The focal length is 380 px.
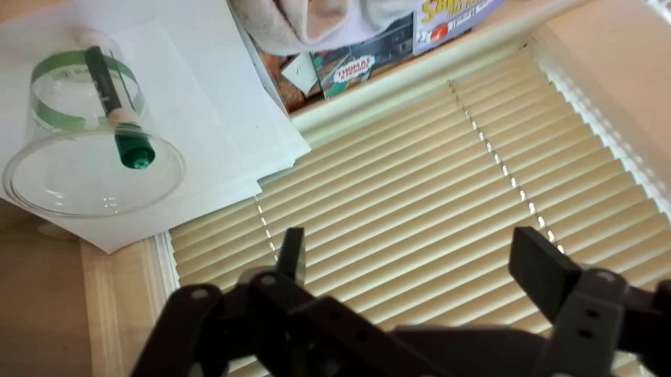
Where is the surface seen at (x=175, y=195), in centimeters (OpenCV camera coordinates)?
(-19.6, 0.5, 46.4)

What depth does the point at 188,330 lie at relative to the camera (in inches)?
3.60

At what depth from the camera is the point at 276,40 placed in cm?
31.5

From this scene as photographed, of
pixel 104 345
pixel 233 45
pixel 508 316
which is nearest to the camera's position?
pixel 233 45

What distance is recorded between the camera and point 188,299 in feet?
0.337

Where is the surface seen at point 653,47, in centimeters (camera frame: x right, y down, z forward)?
(40.6, -18.5, 49.5)

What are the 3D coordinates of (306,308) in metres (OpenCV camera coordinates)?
(-0.008, 0.029, 0.093)

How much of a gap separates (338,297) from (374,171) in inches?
6.78

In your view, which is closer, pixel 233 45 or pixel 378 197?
pixel 233 45

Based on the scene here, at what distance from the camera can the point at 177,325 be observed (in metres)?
0.093

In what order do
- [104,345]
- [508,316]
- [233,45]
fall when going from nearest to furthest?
[233,45] → [508,316] → [104,345]

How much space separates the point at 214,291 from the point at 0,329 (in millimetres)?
605

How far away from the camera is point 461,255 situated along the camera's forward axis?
0.460m

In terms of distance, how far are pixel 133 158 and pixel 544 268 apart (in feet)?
0.690

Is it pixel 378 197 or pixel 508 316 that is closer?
pixel 508 316

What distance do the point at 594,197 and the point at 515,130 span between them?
12.4 cm

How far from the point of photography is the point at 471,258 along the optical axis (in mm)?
457

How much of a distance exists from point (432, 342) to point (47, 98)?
25.6 centimetres

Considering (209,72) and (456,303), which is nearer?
(209,72)

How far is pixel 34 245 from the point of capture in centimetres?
55.6

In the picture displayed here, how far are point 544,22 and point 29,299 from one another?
0.809 metres

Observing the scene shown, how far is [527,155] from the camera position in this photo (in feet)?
1.619

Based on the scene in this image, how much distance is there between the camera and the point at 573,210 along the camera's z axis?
0.456 m
